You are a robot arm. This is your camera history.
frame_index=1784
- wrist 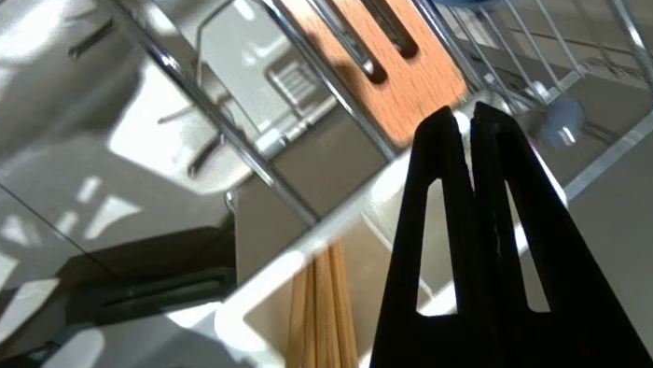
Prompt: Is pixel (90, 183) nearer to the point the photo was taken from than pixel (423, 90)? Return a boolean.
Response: false

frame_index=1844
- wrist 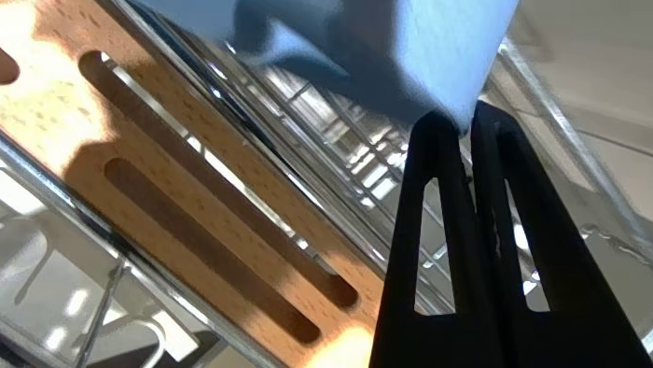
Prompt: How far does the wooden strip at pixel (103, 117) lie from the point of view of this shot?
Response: about 173 mm

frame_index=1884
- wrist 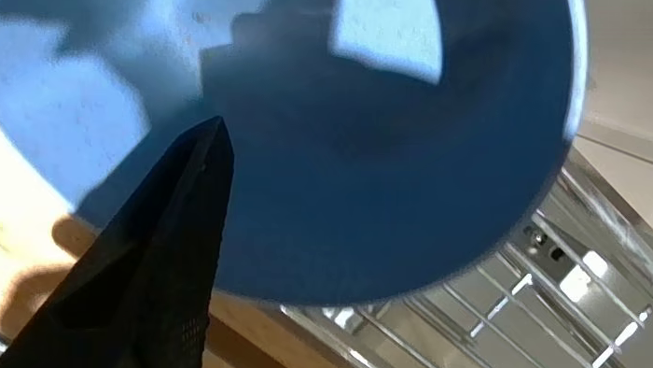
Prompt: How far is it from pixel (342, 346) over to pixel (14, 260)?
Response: about 82 mm

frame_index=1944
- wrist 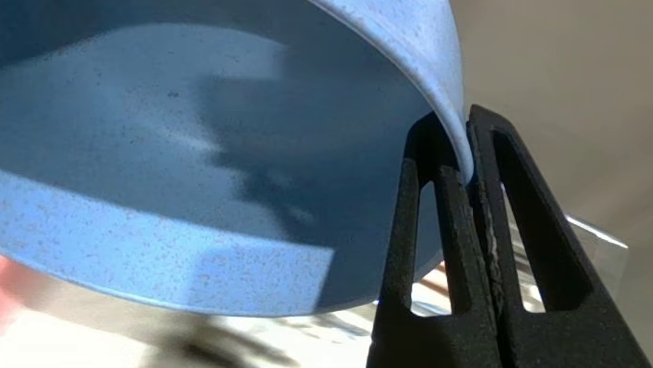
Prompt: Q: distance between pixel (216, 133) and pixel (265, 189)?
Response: about 22 mm

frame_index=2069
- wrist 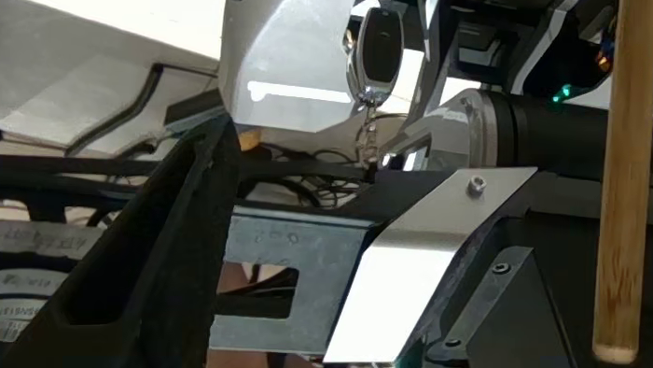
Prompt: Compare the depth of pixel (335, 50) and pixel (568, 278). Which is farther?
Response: pixel (335, 50)

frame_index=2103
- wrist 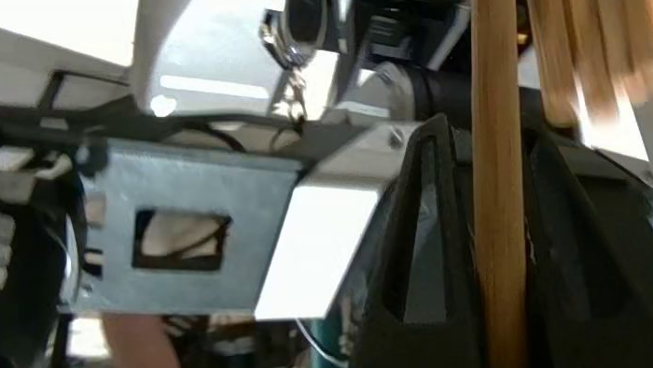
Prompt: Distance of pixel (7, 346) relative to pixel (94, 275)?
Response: about 100 mm

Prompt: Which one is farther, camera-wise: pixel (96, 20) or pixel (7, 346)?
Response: pixel (96, 20)

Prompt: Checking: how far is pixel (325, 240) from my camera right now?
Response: about 389 mm

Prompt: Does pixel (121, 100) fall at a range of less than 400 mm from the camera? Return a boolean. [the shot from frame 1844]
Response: true

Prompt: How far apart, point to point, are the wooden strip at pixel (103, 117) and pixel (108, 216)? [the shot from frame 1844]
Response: about 28 mm

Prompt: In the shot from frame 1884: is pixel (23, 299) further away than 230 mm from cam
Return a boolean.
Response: false

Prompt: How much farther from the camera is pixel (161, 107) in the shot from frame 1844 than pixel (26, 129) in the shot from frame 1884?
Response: 45 mm

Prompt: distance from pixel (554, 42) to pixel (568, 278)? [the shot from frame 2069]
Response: about 448 mm

